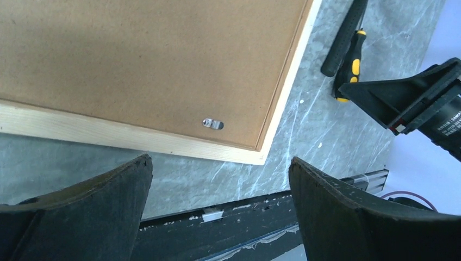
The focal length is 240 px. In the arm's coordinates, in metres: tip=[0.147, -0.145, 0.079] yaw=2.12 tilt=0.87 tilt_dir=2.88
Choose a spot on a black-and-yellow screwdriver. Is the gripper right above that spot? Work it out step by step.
Black-and-yellow screwdriver: at (348, 75)
Going straight down, the gripper lands at: (179, 137)
Error right in the picture ≈ 0.262 m
Error up in the picture ≈ 0.035 m
Picture right, in the arm's axes = (cos(yaw), sin(yaw)) = (cos(2.12), sin(2.12)) = (-0.522, 0.853)
Picture up, in the arm's axes = (-sin(yaw), cos(yaw)) = (-0.853, -0.522)
Move = error right × picture right + error up × picture up = 0.262 × (-0.522, 0.853) + 0.035 × (-0.853, -0.522) = (-0.167, 0.205) m
Target = tip + move = (0.147, -0.145) + (-0.167, 0.205) = (-0.020, 0.060) m
Length of the move = √((-0.167)² + 0.205²) = 0.264 m
Lined up (within 0.02 m)? 0.264 ≥ 0.02, so no
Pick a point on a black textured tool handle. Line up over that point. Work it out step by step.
Black textured tool handle: at (340, 45)
Going straight down, the gripper lands at: (179, 137)
Error right in the picture ≈ 0.245 m
Error up in the picture ≈ 0.074 m
Picture right, in the arm's axes = (cos(yaw), sin(yaw)) = (cos(2.12), sin(2.12)) = (-0.522, 0.853)
Picture up, in the arm's axes = (-sin(yaw), cos(yaw)) = (-0.853, -0.522)
Move = error right × picture right + error up × picture up = 0.245 × (-0.522, 0.853) + 0.074 × (-0.853, -0.522) = (-0.191, 0.170) m
Target = tip + move = (0.147, -0.145) + (-0.191, 0.170) = (-0.044, 0.025) m
Length of the move = √((-0.191)² + 0.170²) = 0.256 m
Already lined up (within 0.02 m)? 0.256 ≥ 0.02, so no
